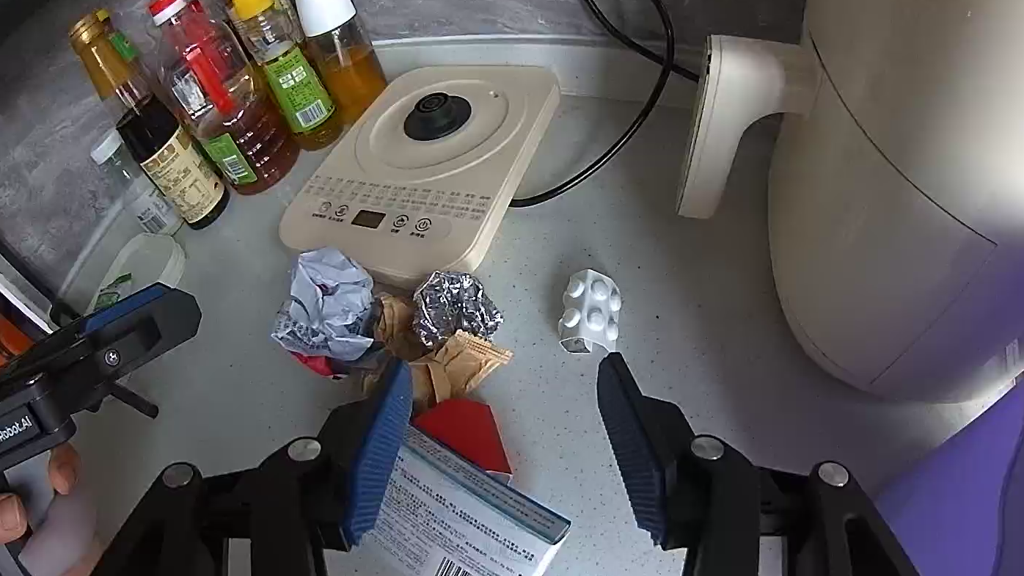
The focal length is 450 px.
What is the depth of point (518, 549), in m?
0.14
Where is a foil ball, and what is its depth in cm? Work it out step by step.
Location: (459, 306)
Opposite edges: (413, 315), (491, 299)
Apparent size = √((491 − 413)² + (315 − 299)²) = 80 px
Real size ≈ 4.4 cm
Depth = focal length × real size ÷ apparent size = 450 × 4.4 ÷ 80 = 24.8 cm
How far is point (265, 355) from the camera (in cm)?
28.0
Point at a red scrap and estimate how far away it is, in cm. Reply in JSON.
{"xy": [466, 431], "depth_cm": 20.2}
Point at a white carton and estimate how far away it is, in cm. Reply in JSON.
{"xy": [459, 537], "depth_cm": 15.6}
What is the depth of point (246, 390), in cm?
26.4
